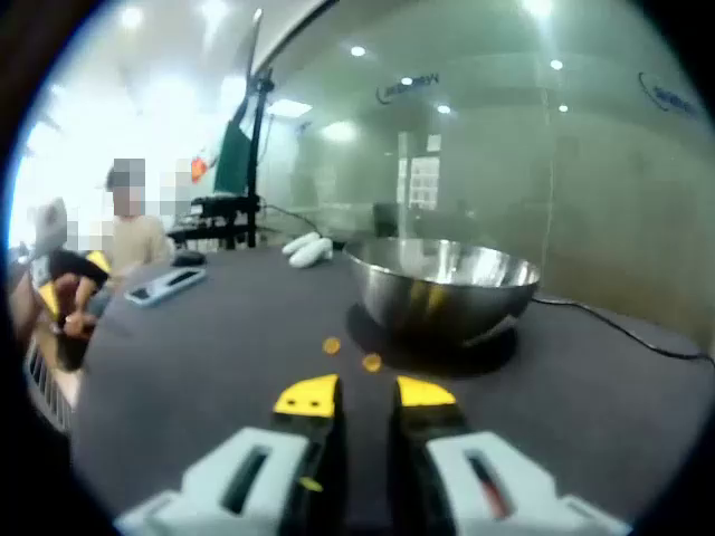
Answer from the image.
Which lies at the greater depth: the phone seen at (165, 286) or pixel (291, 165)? pixel (291, 165)
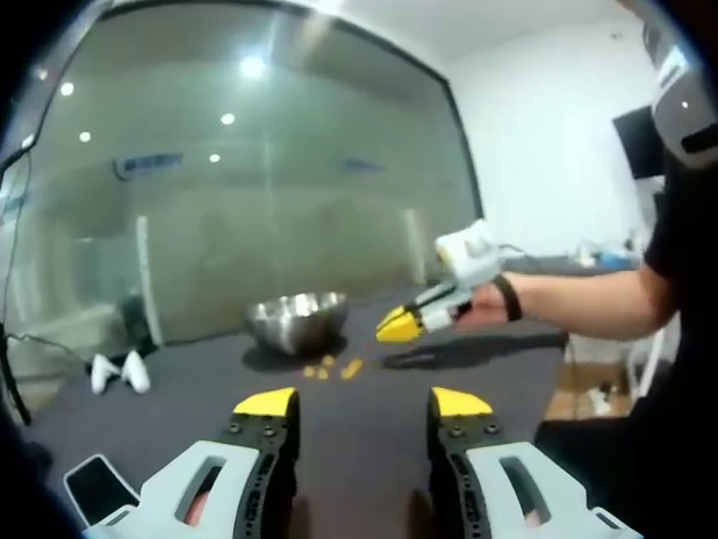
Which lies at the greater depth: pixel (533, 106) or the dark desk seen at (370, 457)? pixel (533, 106)
